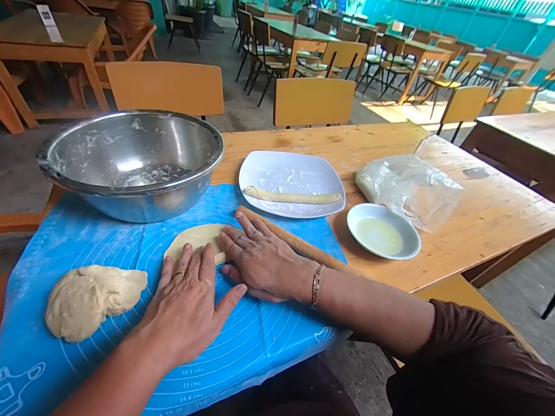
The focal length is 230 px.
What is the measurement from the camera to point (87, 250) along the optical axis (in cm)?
36.1

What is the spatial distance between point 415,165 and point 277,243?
33.5cm

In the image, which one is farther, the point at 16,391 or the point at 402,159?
the point at 402,159

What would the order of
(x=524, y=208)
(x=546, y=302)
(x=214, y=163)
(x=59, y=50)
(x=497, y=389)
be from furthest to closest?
(x=59, y=50) → (x=546, y=302) → (x=524, y=208) → (x=214, y=163) → (x=497, y=389)

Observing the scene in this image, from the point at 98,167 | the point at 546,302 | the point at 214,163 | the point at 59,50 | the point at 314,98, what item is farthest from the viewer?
the point at 59,50

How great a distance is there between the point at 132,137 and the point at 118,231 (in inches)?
8.53

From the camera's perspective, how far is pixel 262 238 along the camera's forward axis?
363 millimetres

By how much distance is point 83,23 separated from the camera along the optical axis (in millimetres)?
1861

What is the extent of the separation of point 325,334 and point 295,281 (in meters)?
0.098

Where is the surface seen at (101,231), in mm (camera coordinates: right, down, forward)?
(-292, 39, 390)

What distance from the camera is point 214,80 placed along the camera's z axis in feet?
3.174

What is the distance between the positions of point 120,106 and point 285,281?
0.963 m

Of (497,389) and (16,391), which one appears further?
(16,391)

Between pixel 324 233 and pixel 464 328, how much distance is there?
24.4 cm

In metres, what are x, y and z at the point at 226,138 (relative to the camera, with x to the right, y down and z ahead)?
(-0.144, -0.197, 0.667)

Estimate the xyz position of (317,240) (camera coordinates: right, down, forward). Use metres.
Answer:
(0.076, 0.061, 0.445)

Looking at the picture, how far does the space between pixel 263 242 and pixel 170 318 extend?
152 mm

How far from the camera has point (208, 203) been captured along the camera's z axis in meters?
0.470

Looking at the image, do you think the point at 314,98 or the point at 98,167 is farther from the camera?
the point at 314,98

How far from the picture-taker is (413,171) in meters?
0.458

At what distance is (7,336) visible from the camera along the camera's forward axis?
0.890 feet

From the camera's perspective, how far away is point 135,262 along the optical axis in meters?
0.359

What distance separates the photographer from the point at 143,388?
0.214 metres
